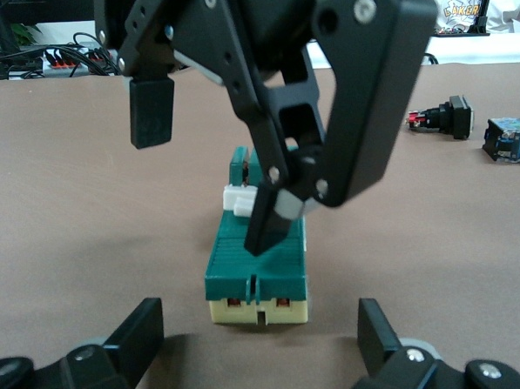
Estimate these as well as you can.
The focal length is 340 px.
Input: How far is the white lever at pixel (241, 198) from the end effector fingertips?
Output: 5.9 cm.
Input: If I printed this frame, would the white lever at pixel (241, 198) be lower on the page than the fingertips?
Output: No.
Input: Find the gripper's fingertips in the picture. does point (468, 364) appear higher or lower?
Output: Lower.
